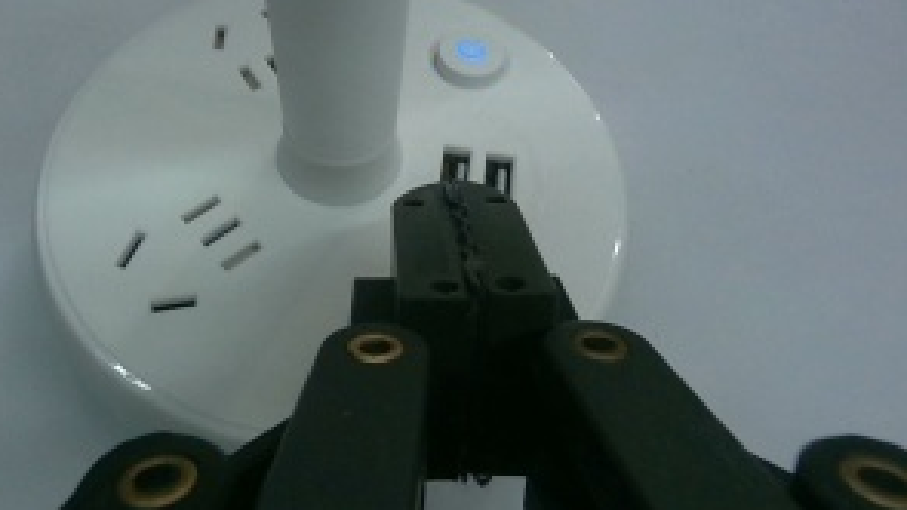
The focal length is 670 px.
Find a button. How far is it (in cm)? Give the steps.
Location: (471, 56)
Edges: (435, 61), (505, 61)
Size in pixels = 505 - 435 = 70 px
Real size ≈ 1.5 cm
Depth = focal length * real size / size in pixels = 670 * 1.5 / 70 = 14.4 cm
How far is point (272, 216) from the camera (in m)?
0.122
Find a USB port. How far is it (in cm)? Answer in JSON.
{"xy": [499, 164], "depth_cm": 13.3}
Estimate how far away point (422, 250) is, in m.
0.087
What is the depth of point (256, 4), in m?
0.153
